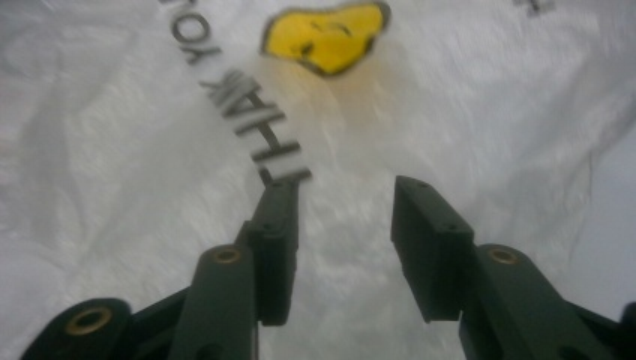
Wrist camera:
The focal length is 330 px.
If you measured from the camera, would point (512, 273) or point (242, 84) be closer?
[A] point (242, 84)
[B] point (512, 273)
[B]
If you measured from the camera, would point (275, 260) or point (332, 86) be closer?
[A] point (332, 86)
[B] point (275, 260)
[B]
If you measured from the camera, would point (498, 150) or point (513, 336) be closer?
[A] point (498, 150)
[B] point (513, 336)
[B]
Are the camera and point (189, 207) separated by more than 400 mm?
[A] No
[B] Yes
[A]
